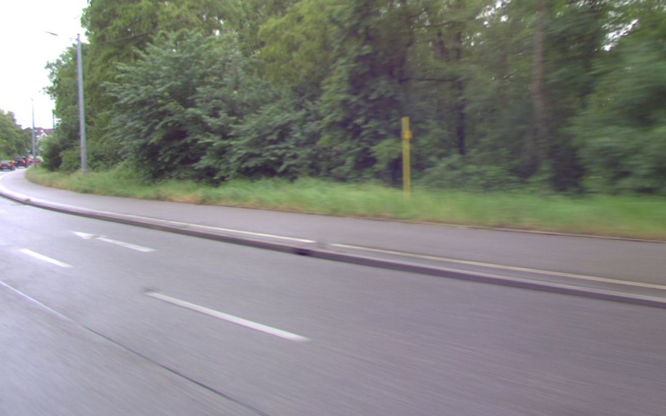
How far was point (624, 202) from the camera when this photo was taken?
29.0 feet

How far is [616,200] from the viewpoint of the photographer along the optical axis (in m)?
10.1

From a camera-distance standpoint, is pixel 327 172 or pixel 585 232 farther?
pixel 327 172

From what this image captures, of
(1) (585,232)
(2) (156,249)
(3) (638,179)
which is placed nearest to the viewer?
(1) (585,232)

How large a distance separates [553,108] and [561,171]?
194 cm

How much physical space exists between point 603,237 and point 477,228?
2.40m

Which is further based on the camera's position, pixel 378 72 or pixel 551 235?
pixel 378 72

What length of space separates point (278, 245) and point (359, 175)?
899 centimetres

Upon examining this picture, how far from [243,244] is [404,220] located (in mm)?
3495

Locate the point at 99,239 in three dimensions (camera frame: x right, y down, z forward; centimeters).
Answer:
(-537, 67, 1308)

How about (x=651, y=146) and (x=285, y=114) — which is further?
(x=285, y=114)

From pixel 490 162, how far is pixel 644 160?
5.37m

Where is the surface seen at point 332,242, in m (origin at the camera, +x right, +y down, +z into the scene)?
(0.02, 0.62, 10.13)

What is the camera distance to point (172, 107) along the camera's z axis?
2305 cm

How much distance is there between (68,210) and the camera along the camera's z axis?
20.8 meters

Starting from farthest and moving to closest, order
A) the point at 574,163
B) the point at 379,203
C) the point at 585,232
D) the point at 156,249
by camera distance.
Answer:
the point at 574,163, the point at 379,203, the point at 156,249, the point at 585,232

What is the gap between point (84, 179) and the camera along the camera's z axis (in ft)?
107

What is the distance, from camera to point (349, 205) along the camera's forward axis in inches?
539

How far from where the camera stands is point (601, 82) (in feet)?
38.8

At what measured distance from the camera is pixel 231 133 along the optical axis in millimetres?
23375

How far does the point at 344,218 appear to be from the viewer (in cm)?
1314

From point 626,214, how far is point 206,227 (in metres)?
9.22

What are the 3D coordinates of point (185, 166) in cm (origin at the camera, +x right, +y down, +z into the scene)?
(-670, -186, 2519)
